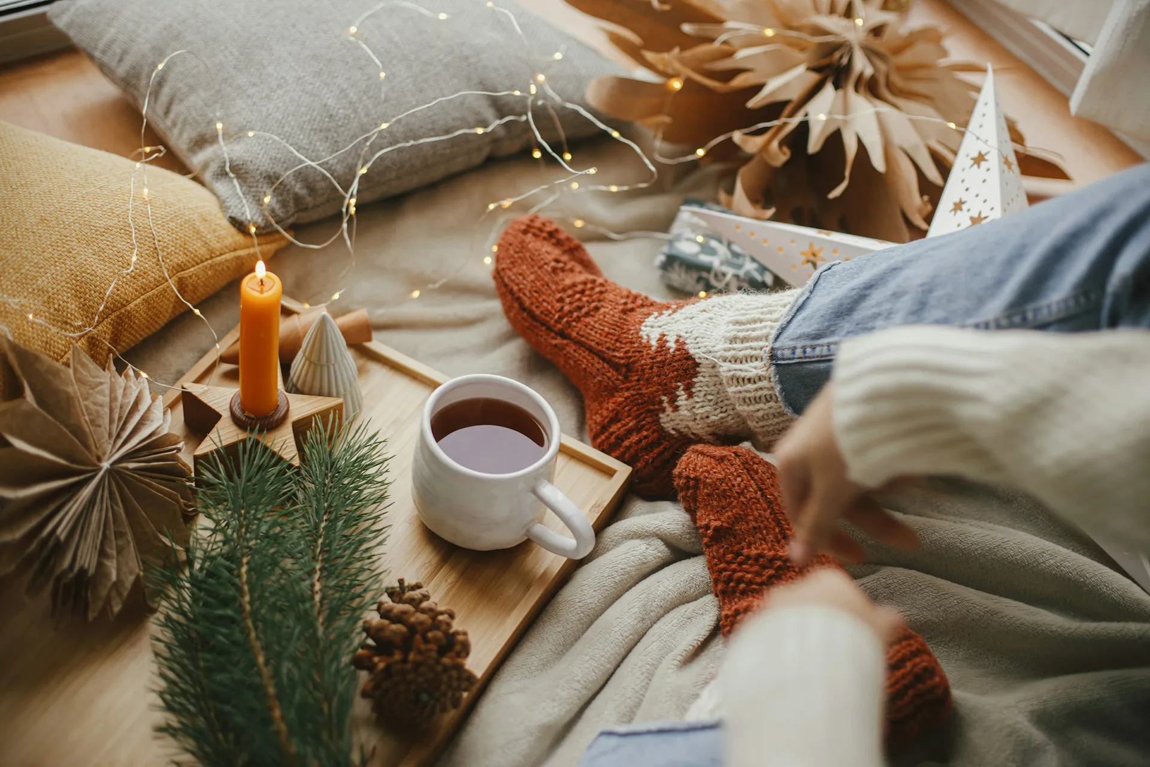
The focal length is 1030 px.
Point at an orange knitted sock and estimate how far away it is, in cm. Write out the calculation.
Location: (766, 565)
Endpoints: (678, 461), (936, 724)
Size in pixels = sqrt((936 - 678)^2 + (724 - 461)^2) = 368 px
Real size: about 24.1 cm
Distance = focal length * real size / size in pixels = 1030 * 24.1 / 368 = 67.5 cm
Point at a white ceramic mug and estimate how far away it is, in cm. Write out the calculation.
Location: (495, 495)
Endpoints: (428, 398), (571, 556)
Size in pixels = sqrt((571 - 428)^2 + (556 - 398)^2) = 213 px
Real size: about 13.2 cm
Distance = focal length * real size / size in pixels = 1030 * 13.2 / 213 = 63.8 cm
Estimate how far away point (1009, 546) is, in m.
0.666
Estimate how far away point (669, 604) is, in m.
0.673
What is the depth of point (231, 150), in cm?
80.1
